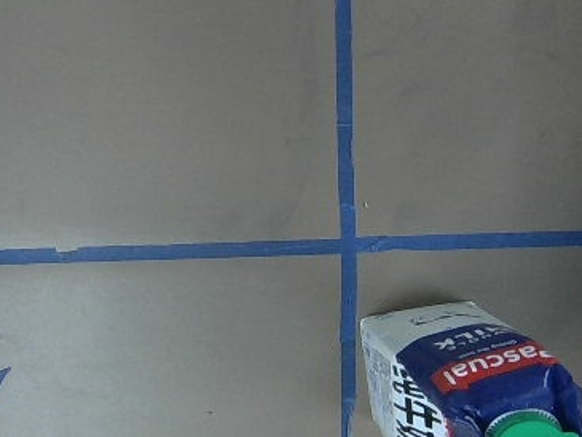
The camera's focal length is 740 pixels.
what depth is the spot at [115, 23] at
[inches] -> Roughly 18.4 inches from the viewpoint.
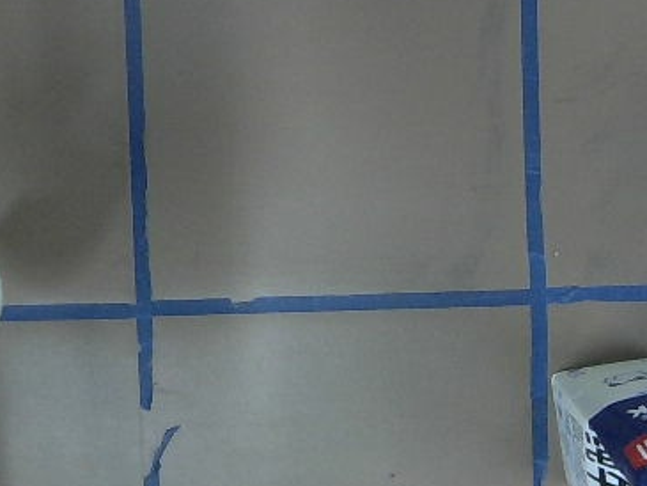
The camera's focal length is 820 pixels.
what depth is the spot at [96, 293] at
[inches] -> Roughly 21.1 inches from the viewpoint.
